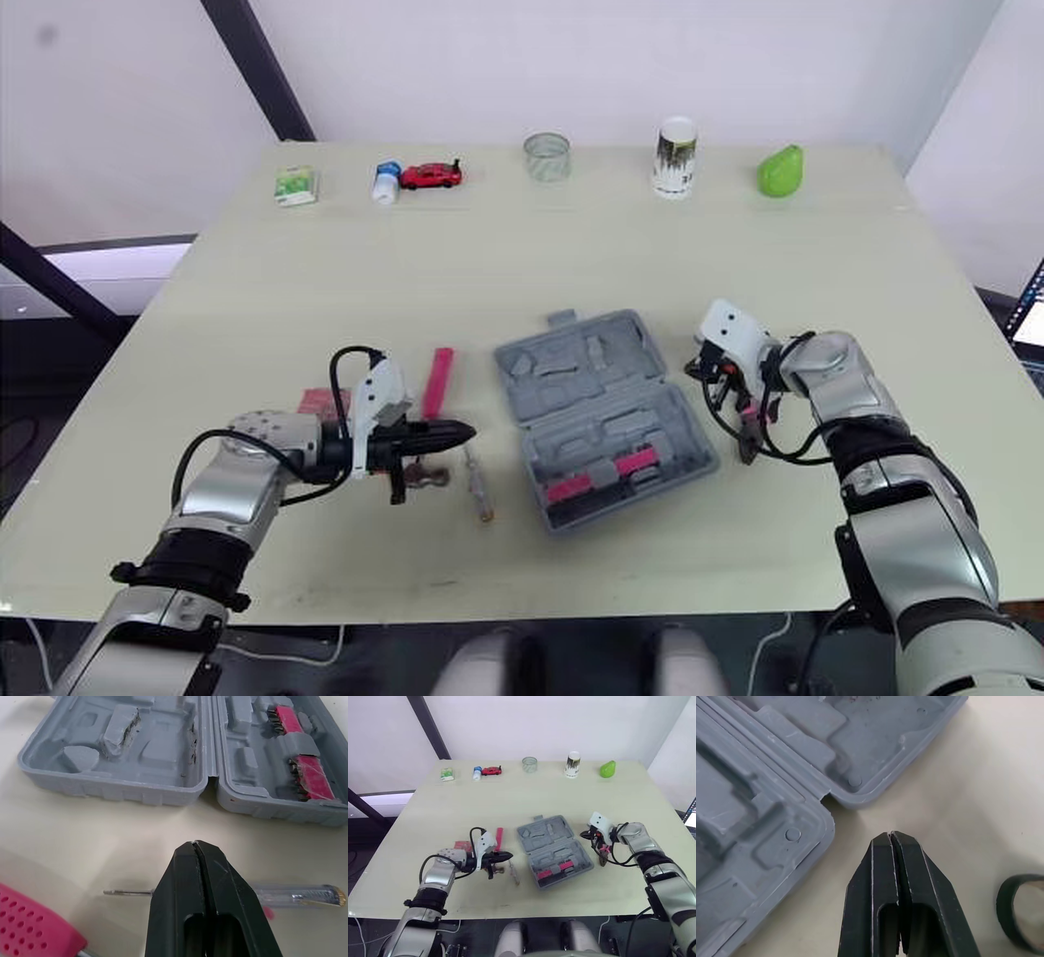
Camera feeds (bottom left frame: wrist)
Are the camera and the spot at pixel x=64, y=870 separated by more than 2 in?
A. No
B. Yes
B
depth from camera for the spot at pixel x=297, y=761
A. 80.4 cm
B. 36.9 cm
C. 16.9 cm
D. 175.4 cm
C
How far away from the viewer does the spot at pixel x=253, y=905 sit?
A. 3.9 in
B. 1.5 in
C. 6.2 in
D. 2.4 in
D
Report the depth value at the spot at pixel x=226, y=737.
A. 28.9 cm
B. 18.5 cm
B
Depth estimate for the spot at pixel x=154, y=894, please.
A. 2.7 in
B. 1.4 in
A
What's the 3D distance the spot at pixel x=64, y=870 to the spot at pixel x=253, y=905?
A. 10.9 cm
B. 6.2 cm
A
